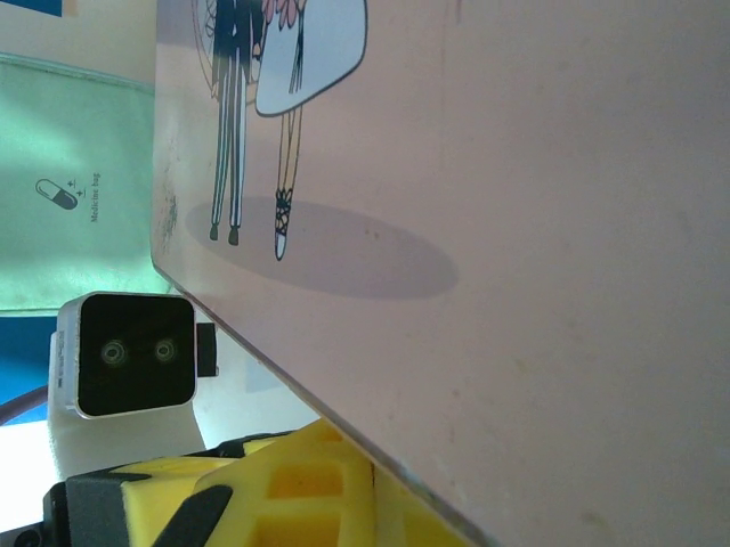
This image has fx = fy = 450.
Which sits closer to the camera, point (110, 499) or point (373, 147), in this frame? Point (373, 147).
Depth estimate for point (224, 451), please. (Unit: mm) 150 mm.
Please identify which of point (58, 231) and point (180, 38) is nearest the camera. Point (180, 38).
